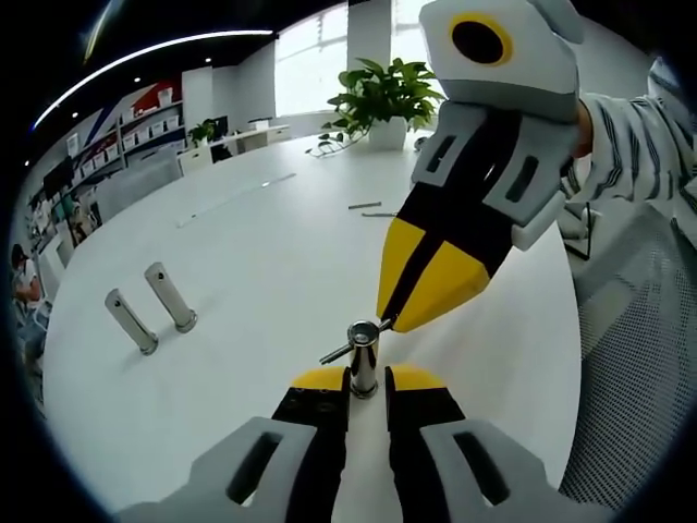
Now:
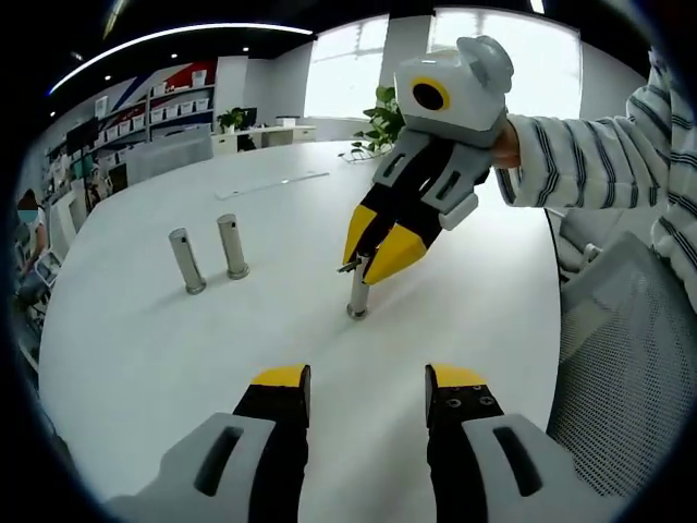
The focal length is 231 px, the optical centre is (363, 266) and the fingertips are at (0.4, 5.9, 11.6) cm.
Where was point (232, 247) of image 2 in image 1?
[169, 299]
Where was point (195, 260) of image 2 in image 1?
[138, 320]
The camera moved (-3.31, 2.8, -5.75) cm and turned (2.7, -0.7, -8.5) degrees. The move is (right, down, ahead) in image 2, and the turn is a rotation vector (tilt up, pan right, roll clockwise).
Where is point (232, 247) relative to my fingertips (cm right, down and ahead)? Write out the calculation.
Same point in image 1: (169, 299)
Lens distortion: too large to triangulate
Estimated depth ≈ 19.6 cm
Right of the camera ≈ -12.6 cm
Down from the camera ≈ -1.7 cm
Offset = (right, down, depth) - fingertips = (-12.6, -1.7, 19.6) - (0.4, 5.9, 11.6) = (-13.0, -7.6, 8.0) cm
Between the fingers? no
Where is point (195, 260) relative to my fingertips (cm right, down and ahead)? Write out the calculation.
Same point in image 1: (138, 320)
Lens distortion: too large to triangulate
Estimated depth ≈ 18.1 cm
Right of the camera ≈ -16.5 cm
Down from the camera ≈ -0.5 cm
Offset = (right, down, depth) - fingertips = (-16.5, -0.5, 18.1) - (0.4, 5.9, 11.6) = (-16.9, -6.4, 6.5) cm
Between the fingers? no
